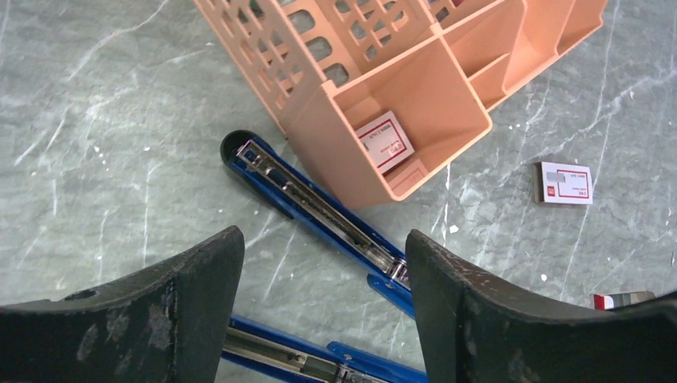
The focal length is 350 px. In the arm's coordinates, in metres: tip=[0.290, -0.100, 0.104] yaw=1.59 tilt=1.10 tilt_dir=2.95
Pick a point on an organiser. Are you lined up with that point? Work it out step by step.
Organiser: at (342, 60)
Spot straight below the gripper: (276, 241)
Offset right in the picture ≈ 0.043 m
Offset up in the picture ≈ 0.139 m
Picture right, in the arm's axes = (cos(yaw), sin(yaw)) = (cos(1.59), sin(1.59)) = (-0.019, 1.000)
Picture up, in the arm's axes = (-sin(yaw), cos(yaw)) = (-1.000, -0.019)
Move = offset right × picture right + offset up × picture up = 0.043 × (-0.019, 1.000) + 0.139 × (-1.000, -0.019) = (-0.140, 0.040) m
New position = tip + move = (0.290, -0.100) + (-0.140, 0.040) = (0.150, -0.060) m
Length of the move = √((-0.140)² + 0.040²) = 0.146 m
Lined up (within 0.02 m)? 0.146 ≥ 0.02, so no
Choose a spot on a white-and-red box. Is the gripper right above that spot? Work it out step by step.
White-and-red box: at (382, 136)
Spot straight below the gripper: (276, 241)
Offset right in the picture ≈ 0.072 m
Offset up in the picture ≈ 0.079 m
Picture right, in the arm's axes = (cos(yaw), sin(yaw)) = (cos(1.59), sin(1.59)) = (-0.019, 1.000)
Picture up, in the arm's axes = (-sin(yaw), cos(yaw)) = (-1.000, -0.019)
Move = offset right × picture right + offset up × picture up = 0.072 × (-0.019, 1.000) + 0.079 × (-1.000, -0.019) = (-0.080, 0.070) m
New position = tip + move = (0.290, -0.100) + (-0.080, 0.070) = (0.210, -0.030) m
Length of the move = √((-0.080)² + 0.070²) = 0.106 m
Lined up (within 0.02 m)? 0.106 ≥ 0.02, so no
